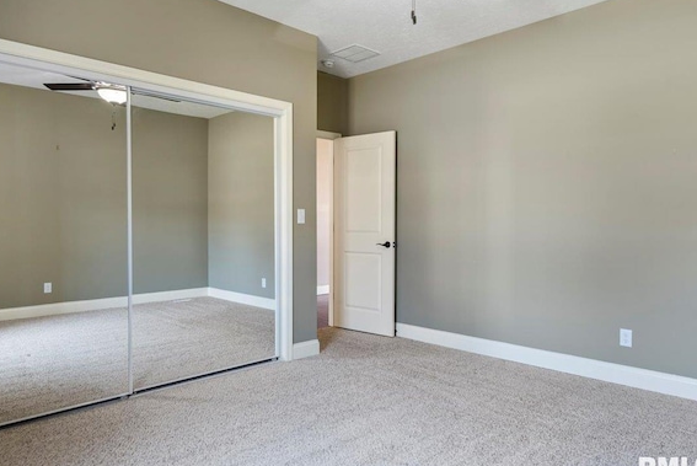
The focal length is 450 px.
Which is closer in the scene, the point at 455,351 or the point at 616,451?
the point at 616,451

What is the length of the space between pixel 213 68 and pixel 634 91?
10.4ft

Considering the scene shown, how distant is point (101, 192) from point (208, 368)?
5.28ft

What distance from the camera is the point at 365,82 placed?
5139 mm

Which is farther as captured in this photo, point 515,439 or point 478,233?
point 478,233

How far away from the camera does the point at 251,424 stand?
2.68 m

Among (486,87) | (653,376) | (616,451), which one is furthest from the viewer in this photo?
(486,87)

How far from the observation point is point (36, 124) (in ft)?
10.8

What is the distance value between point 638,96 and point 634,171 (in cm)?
56

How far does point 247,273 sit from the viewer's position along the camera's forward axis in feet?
13.9

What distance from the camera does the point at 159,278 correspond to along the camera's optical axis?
381 cm

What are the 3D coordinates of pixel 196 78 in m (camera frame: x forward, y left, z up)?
(3.35, 1.14, 1.16)

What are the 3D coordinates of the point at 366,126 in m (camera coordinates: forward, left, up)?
(5.14, -0.21, 1.23)

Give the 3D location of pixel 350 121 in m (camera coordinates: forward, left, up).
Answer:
(5.30, -0.03, 1.32)

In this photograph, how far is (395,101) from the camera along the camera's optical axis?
486 centimetres

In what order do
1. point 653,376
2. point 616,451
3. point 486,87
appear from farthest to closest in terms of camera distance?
point 486,87
point 653,376
point 616,451

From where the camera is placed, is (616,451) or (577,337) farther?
(577,337)

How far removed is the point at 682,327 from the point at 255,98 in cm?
362

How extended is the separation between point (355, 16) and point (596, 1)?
186 centimetres

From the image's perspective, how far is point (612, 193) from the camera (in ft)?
11.4

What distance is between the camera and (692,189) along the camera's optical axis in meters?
3.13

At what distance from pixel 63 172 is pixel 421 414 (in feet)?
10.3

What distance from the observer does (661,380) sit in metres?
3.24
